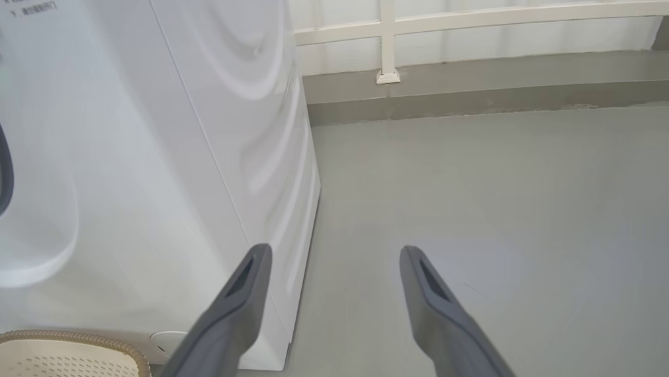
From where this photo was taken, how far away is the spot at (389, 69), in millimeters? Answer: 965 mm
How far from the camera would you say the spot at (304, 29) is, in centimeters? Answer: 92.8 cm
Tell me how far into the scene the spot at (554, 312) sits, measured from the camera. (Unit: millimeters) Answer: 462 mm
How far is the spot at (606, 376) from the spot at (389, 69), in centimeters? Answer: 83.2 cm
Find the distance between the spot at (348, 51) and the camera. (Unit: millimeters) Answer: 1029 mm
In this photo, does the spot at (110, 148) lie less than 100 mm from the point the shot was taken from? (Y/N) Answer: N
